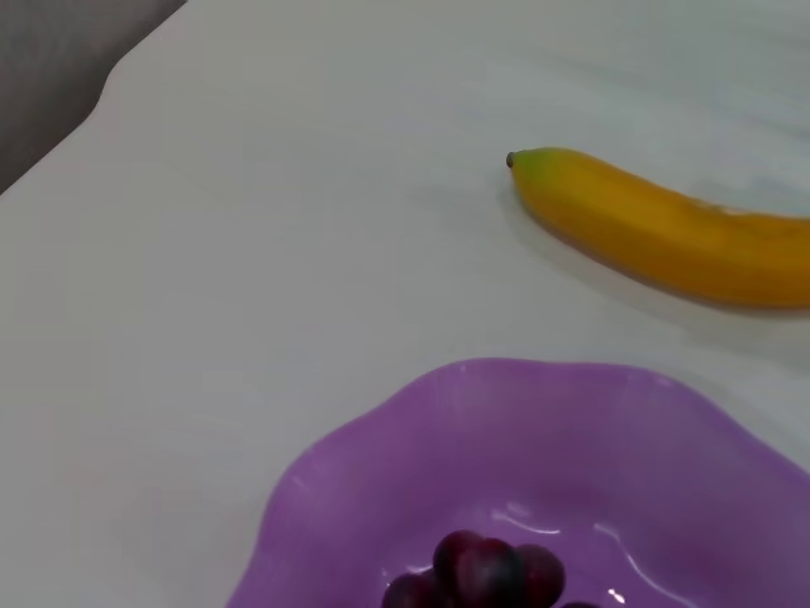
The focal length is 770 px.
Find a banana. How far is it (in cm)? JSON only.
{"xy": [657, 227], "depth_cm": 34.7}
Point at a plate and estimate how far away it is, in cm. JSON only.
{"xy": [379, 456], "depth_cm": 29.0}
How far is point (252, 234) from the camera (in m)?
0.427
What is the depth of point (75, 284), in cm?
43.1
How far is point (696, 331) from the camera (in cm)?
34.2
